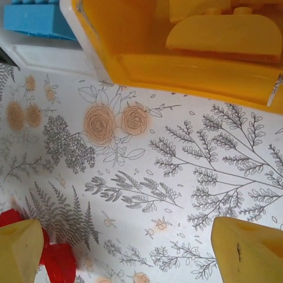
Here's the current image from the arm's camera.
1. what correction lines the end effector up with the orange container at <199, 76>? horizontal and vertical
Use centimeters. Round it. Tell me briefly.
About 4 cm to the right and 5 cm up.
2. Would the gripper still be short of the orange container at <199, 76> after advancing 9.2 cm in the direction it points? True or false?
false
